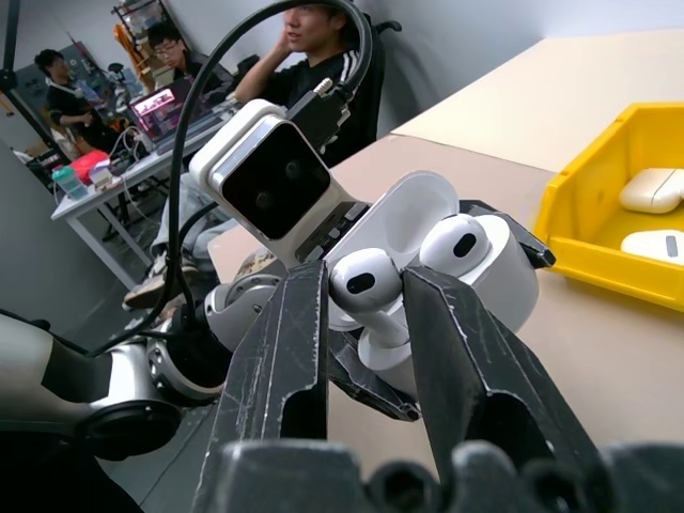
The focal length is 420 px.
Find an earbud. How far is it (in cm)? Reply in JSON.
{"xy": [364, 278], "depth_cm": 10.0}
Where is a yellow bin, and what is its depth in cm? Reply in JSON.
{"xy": [583, 223], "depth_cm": 33.2}
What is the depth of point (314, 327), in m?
0.068
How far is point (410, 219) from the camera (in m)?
0.125
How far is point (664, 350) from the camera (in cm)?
25.3
